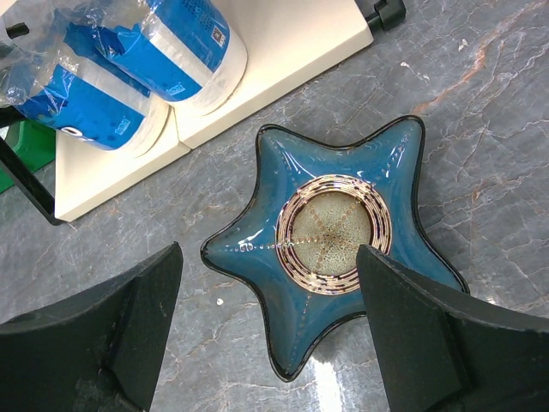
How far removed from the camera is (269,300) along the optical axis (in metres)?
0.28

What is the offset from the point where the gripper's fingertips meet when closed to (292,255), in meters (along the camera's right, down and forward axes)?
(0.020, 0.023, 0.154)

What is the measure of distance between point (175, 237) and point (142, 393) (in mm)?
292

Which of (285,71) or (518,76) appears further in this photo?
(285,71)

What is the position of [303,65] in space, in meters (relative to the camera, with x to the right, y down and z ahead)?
(0.030, -0.138, 0.327)

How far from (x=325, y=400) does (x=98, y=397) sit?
0.24m

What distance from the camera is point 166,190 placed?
0.41 metres

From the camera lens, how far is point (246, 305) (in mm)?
324

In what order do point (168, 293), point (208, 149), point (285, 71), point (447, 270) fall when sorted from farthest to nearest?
1. point (208, 149)
2. point (285, 71)
3. point (447, 270)
4. point (168, 293)

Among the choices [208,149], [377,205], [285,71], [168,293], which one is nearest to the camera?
[168,293]

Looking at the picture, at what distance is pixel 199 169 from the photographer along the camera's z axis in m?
0.39

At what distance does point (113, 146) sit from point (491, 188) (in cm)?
37.0

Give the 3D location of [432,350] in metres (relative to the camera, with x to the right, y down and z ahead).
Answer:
(0.039, 0.035, 0.080)

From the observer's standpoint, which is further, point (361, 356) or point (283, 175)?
point (283, 175)

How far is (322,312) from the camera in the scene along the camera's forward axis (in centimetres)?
27.4

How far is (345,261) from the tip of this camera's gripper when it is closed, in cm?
14.8

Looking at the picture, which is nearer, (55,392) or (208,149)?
(55,392)

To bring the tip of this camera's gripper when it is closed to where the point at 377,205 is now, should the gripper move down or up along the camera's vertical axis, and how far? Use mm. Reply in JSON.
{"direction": "up", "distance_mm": 22}

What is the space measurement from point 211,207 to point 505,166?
274mm

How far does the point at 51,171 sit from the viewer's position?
54.8 centimetres

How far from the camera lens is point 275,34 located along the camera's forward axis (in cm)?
35.4

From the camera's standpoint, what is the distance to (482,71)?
27.3cm

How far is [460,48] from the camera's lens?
286 mm

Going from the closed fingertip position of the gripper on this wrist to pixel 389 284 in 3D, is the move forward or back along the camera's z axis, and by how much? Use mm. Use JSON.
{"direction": "back", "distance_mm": 40}

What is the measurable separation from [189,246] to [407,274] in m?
0.30

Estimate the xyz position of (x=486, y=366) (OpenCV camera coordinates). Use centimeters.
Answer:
(3.9, 2.9, 6.0)

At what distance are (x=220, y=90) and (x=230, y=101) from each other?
0.02 metres
